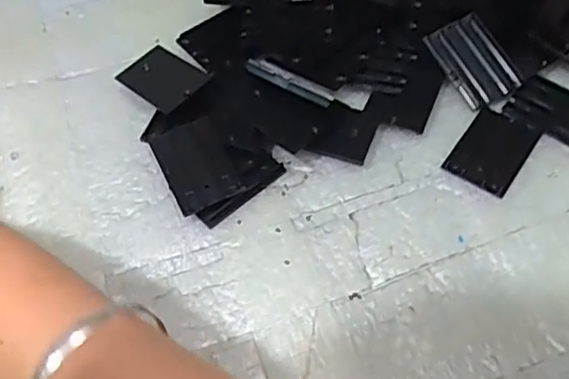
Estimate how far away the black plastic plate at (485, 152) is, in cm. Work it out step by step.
Edge pixels: (510, 119), (471, 183)
Real span: about 4.1 cm
Span in pixels = sqrt((510 - 471)^2 + (183 - 119)^2) = 75 px
Focal length: about 630 px
Distance from the camera = focal length * real span / span in pixels = 630 * 4.1 / 75 = 34.4 cm
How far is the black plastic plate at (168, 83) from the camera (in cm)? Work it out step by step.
Edge pixels: (115, 79), (209, 76)
Real span: about 5.6 cm
Span in pixels = sqrt((209 - 115)^2 + (79 - 76)^2) = 94 px
Distance from the camera = focal length * real span / span in pixels = 630 * 5.6 / 94 = 37.5 cm
